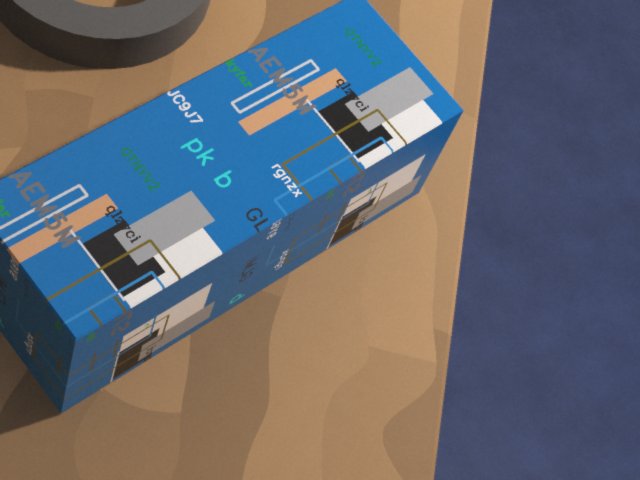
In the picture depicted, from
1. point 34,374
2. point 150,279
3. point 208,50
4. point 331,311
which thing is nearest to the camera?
point 150,279

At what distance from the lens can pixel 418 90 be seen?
0.660 metres

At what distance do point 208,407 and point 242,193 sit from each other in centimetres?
9.6

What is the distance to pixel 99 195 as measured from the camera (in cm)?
60.1

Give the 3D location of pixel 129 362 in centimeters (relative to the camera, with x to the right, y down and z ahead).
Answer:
(-7.9, 5.1, 63.5)

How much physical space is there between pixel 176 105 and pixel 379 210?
0.120 meters

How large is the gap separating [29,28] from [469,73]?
0.711ft

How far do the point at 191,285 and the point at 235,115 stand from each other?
0.248 feet

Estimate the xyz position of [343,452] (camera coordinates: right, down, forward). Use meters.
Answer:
(0.010, 0.090, 0.650)

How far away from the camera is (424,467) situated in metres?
0.655

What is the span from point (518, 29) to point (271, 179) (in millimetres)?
1451

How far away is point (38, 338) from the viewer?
604 mm

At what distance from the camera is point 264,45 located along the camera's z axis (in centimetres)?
65.4

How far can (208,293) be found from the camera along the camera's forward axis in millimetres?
631

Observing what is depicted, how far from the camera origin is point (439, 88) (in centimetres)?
66.3

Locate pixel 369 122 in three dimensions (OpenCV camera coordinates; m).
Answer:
(0.021, -0.049, 0.646)

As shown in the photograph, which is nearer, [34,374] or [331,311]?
[34,374]

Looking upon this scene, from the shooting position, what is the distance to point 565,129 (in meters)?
1.960

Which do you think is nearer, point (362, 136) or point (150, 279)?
point (150, 279)

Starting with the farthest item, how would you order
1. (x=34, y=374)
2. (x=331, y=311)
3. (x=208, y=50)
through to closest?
(x=208, y=50)
(x=331, y=311)
(x=34, y=374)

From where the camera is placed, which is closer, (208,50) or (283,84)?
(283,84)

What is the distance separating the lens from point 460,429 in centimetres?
172.1

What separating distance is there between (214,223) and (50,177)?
0.066 meters
